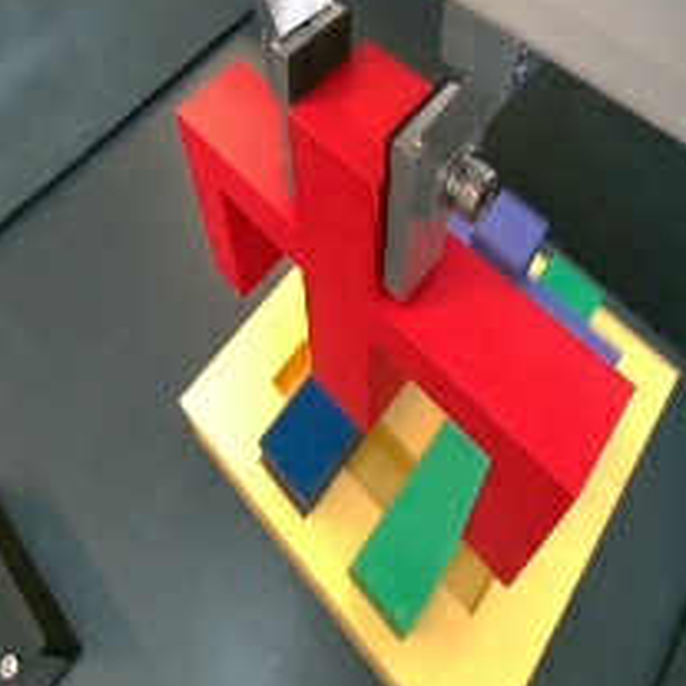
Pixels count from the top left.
Less than 6 centimeters from the camera: is that where the spot at [283, 114] is?
A. No
B. Yes
Answer: A
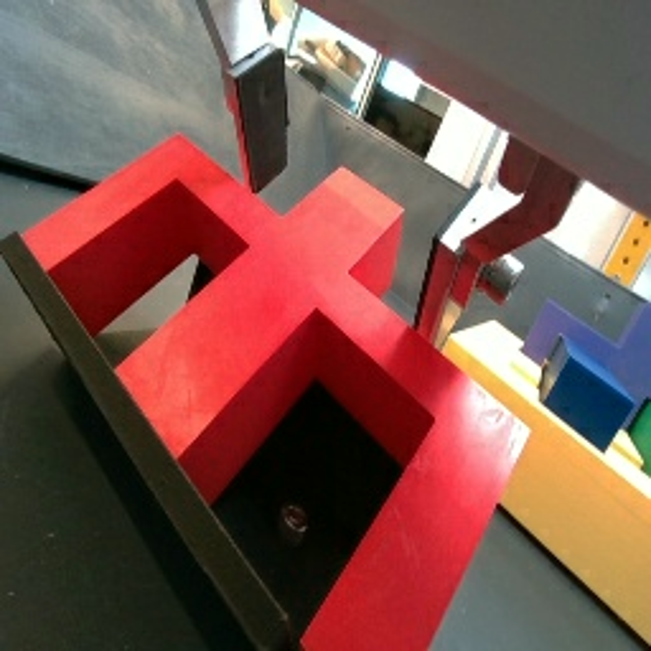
Less than 10 centimeters from the camera: is that where the spot at [153, 260] is?
A. No
B. Yes
Answer: A
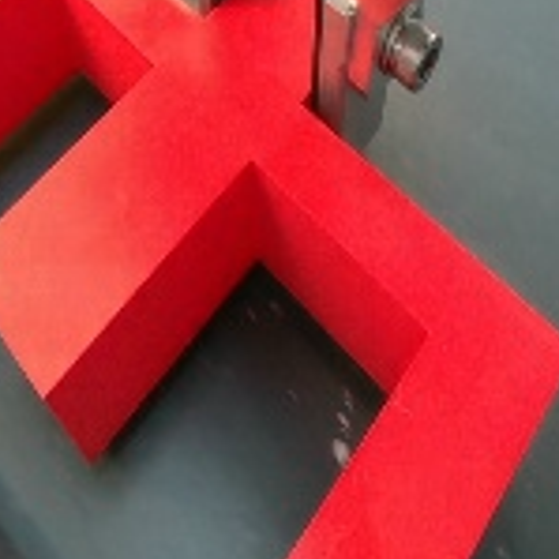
Less than 6 centimeters from the camera: is that where the spot at [256, 249] is?
A. No
B. Yes
Answer: A
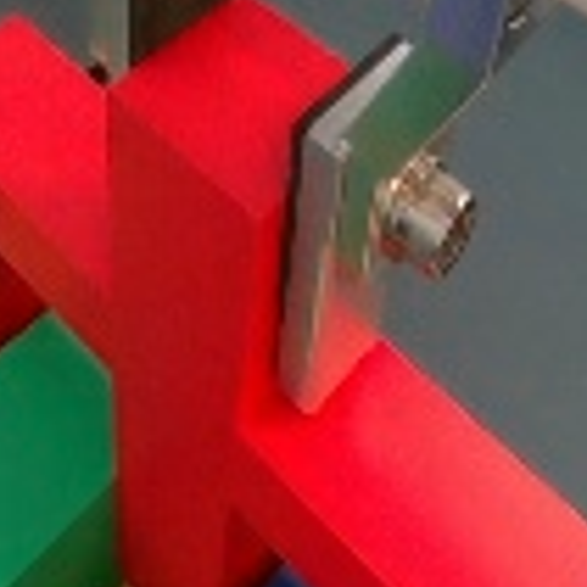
Less than 30 centimeters from the camera: is that where the spot at [243, 399] is?
A. No
B. Yes
Answer: B
